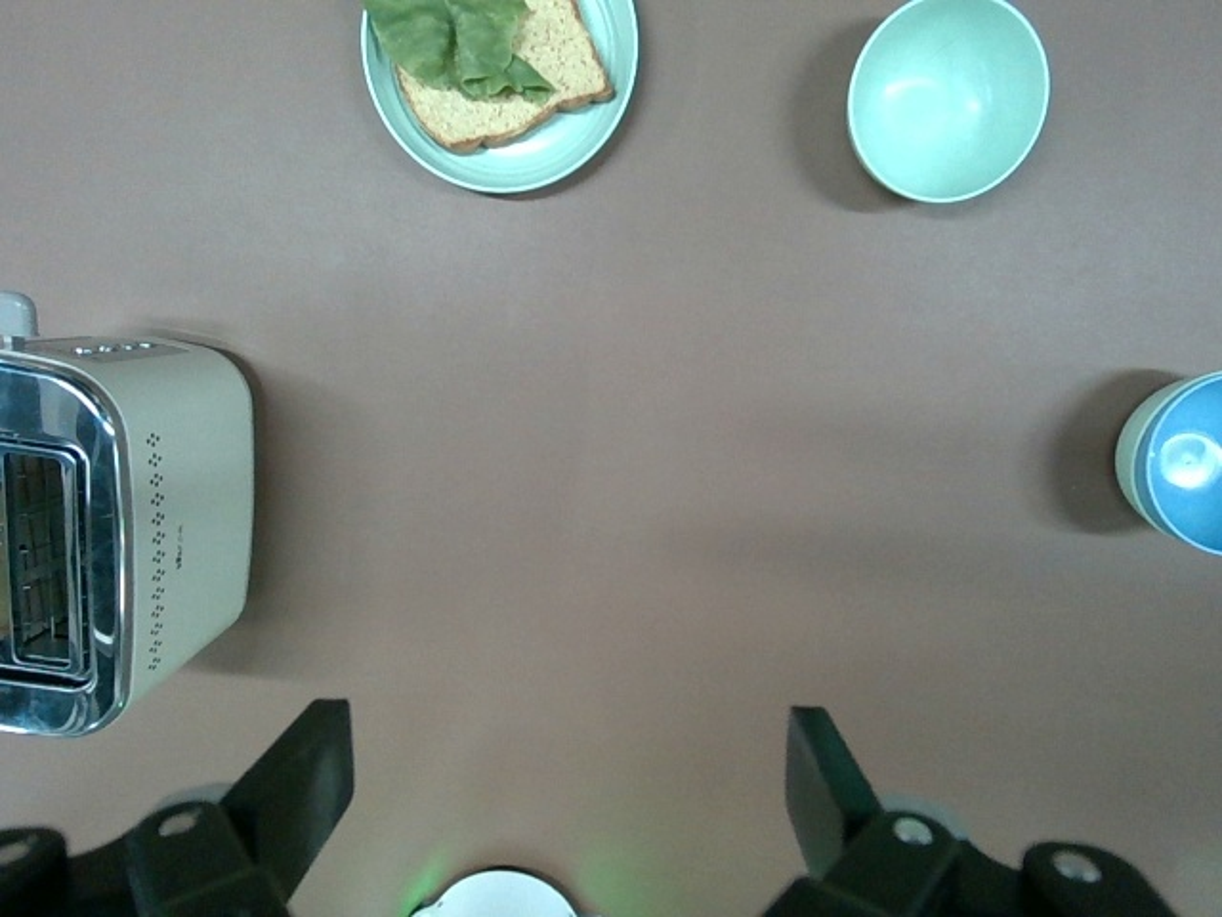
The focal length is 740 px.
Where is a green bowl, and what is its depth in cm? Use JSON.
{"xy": [948, 90], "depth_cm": 53.7}
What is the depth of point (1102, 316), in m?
0.58
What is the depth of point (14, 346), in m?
0.45
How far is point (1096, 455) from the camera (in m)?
0.60
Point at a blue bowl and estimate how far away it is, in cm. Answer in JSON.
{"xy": [1169, 449], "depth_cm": 58.5}
